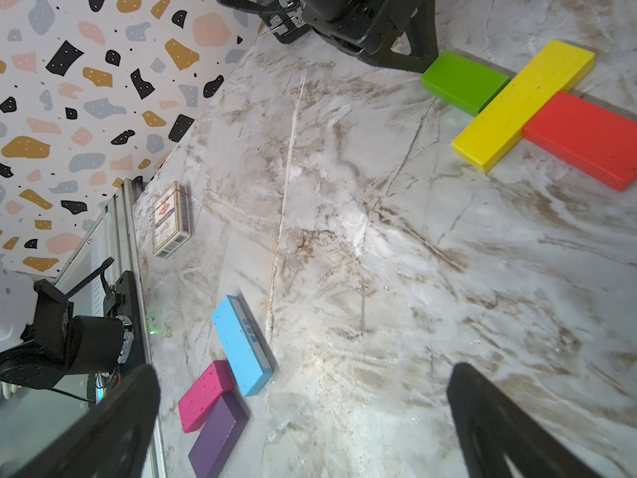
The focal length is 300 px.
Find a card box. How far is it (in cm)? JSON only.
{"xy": [171, 218], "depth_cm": 41.0}
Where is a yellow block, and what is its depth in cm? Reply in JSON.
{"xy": [522, 105], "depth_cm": 20.0}
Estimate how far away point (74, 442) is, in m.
0.064
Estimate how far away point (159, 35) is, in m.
0.486
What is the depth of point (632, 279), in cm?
15.6
